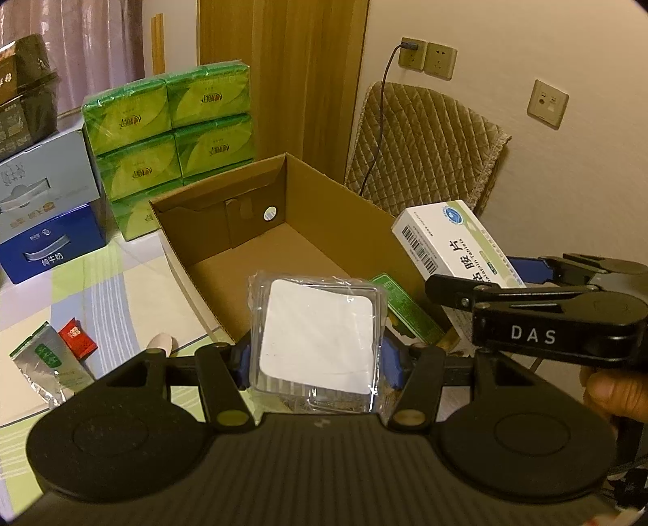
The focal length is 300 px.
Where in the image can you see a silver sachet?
[49,364]

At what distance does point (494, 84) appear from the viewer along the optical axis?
0.533 m

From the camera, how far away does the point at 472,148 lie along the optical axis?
0.598 m

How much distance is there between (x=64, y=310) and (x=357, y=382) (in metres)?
0.454

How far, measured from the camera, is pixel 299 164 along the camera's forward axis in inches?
16.25

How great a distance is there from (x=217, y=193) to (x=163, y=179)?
130 mm

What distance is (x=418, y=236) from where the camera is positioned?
0.193 m

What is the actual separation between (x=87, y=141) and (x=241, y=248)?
0.306 m

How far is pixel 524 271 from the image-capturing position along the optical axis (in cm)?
19.2

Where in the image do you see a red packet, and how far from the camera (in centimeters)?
(77, 338), 29.0 centimeters

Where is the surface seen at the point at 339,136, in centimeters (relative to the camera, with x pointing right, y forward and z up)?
(5.8, 93.5, 39.9)

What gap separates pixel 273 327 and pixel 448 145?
68.2cm

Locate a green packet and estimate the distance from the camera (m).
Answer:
(409, 310), 0.326 m

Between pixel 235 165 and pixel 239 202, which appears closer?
pixel 239 202

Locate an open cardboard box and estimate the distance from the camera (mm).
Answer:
(211, 239), 420 mm

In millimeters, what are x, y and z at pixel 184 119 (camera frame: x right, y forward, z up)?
(-208, 390, 211)

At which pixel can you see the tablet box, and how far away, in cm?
(450, 243), 19.0 cm

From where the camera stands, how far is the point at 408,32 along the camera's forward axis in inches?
24.60

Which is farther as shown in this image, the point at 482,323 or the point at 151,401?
the point at 482,323

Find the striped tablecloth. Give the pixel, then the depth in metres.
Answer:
(101, 291), 0.367 metres

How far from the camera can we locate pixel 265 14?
52.2 centimetres

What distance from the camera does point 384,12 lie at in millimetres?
637

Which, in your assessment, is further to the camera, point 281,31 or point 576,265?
point 281,31
